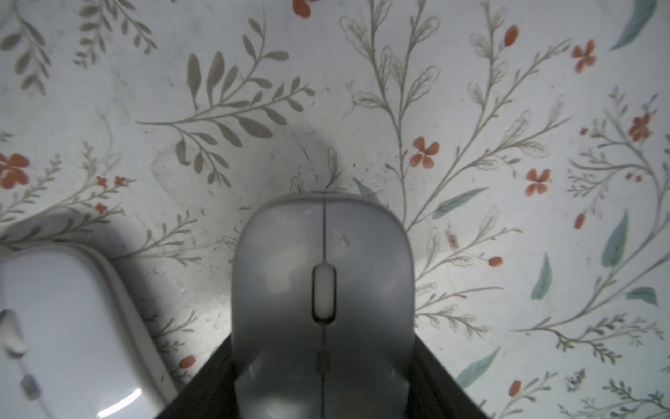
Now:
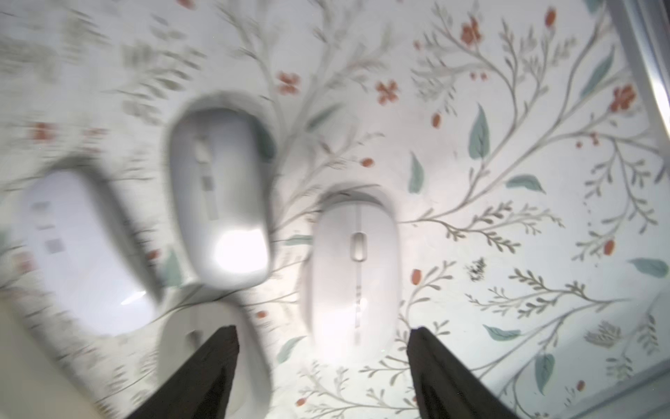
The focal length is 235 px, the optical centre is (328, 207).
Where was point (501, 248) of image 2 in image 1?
[604, 359]
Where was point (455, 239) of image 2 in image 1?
[564, 349]
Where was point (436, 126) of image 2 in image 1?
[577, 227]
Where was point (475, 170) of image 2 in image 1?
[603, 279]
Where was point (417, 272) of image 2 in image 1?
[517, 384]
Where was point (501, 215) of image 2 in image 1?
[613, 326]
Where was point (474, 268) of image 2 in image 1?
[574, 379]
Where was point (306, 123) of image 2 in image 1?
[437, 207]
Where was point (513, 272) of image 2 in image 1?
[607, 383]
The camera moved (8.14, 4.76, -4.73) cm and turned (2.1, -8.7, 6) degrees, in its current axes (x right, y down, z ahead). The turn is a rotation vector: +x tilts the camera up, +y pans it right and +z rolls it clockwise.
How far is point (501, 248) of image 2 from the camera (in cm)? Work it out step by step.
Match in image 1: (604, 359)
Lens distortion: small, but non-square pixels can throw off triangulation
Depth ≈ 16.3 cm
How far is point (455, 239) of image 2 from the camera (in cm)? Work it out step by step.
Match in image 1: (564, 349)
Lens distortion: small, but non-square pixels can throw off triangulation
Depth ≈ 16.2 cm
